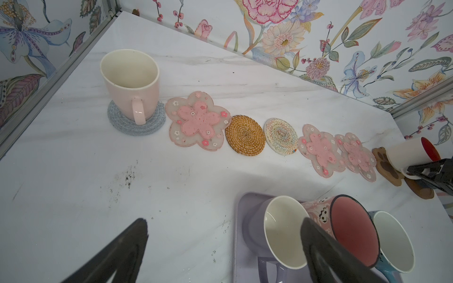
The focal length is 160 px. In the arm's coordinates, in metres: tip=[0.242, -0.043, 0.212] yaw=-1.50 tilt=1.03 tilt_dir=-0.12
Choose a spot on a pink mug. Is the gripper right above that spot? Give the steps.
Pink mug: pixel (337, 212)
Where the gripper would land: (186, 236)
Gap right in the picture ≈ 0.240 m
Gap up in the picture ≈ 0.029 m
Picture right, in the arm's axes = (cos(yaw), sin(yaw)) = (cos(-1.50), sin(-1.50)) = (0.071, -0.997)
Picture up, in the arm's axes = (-sin(yaw), cos(yaw)) = (0.997, 0.071)
Move = gap right × picture right + gap up × picture up = 0.240 × (0.071, -0.997) + 0.029 × (0.997, 0.071) = (0.046, -0.237) m
Target = tip + move = (0.242, -0.043) + (0.046, -0.237) = (0.288, -0.280) m
Length of the move = √(0.046² + (-0.237)²) = 0.241 m
Lined up (within 0.02 m)? 0.241 ≥ 0.02, so no
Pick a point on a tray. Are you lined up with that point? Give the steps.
Tray: pixel (246, 260)
Where the gripper would land: (186, 236)
Gap right in the picture ≈ 0.104 m
Gap up in the picture ≈ -0.034 m
Picture right, in the arm's axes = (cos(yaw), sin(yaw)) = (cos(-1.50), sin(-1.50)) = (0.071, -0.997)
Picture up, in the arm's axes = (-sin(yaw), cos(yaw)) = (0.997, 0.071)
Move = gap right × picture right + gap up × picture up = 0.104 × (0.071, -0.997) + (-0.034) × (0.997, 0.071) = (-0.027, -0.106) m
Target = tip + move = (0.242, -0.043) + (-0.027, -0.106) = (0.215, -0.149) m
Length of the move = √((-0.027)² + (-0.106)²) = 0.109 m
Lined up (within 0.02 m)? 0.109 ≥ 0.02, so no
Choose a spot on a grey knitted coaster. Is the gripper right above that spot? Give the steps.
Grey knitted coaster: pixel (123, 124)
Where the gripper would land: (186, 236)
Gap right in the picture ≈ -0.140 m
Gap up in the picture ≈ 0.176 m
Picture right, in the arm's axes = (cos(yaw), sin(yaw)) = (cos(-1.50), sin(-1.50)) = (0.071, -0.997)
Picture up, in the arm's axes = (-sin(yaw), cos(yaw)) = (0.997, 0.071)
Move = gap right × picture right + gap up × picture up = -0.140 × (0.071, -0.997) + 0.176 × (0.997, 0.071) = (0.166, 0.152) m
Target = tip + move = (0.242, -0.043) + (0.166, 0.152) = (0.408, 0.109) m
Length of the move = √(0.166² + 0.152²) = 0.225 m
Lined up (within 0.02 m)? 0.225 ≥ 0.02, so no
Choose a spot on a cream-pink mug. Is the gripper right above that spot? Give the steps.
Cream-pink mug: pixel (129, 69)
Where the gripper would land: (186, 236)
Gap right in the picture ≈ -0.132 m
Gap up in the picture ≈ 0.237 m
Picture right, in the arm's axes = (cos(yaw), sin(yaw)) = (cos(-1.50), sin(-1.50)) = (0.071, -0.997)
Picture up, in the arm's axes = (-sin(yaw), cos(yaw)) = (0.997, 0.071)
Move = gap right × picture right + gap up × picture up = -0.132 × (0.071, -0.997) + 0.237 × (0.997, 0.071) = (0.227, 0.148) m
Target = tip + move = (0.242, -0.043) + (0.227, 0.148) = (0.469, 0.105) m
Length of the move = √(0.227² + 0.148²) = 0.271 m
Lined up (within 0.02 m)? 0.271 ≥ 0.02, so no
